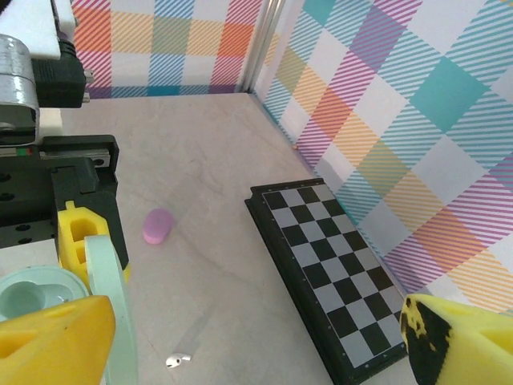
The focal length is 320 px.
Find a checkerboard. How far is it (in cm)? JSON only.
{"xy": [346, 297], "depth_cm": 50.9}
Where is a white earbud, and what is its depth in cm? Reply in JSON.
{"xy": [173, 361], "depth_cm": 39.9}
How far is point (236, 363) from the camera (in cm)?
43.2
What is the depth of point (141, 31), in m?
0.685
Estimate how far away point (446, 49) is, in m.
0.497
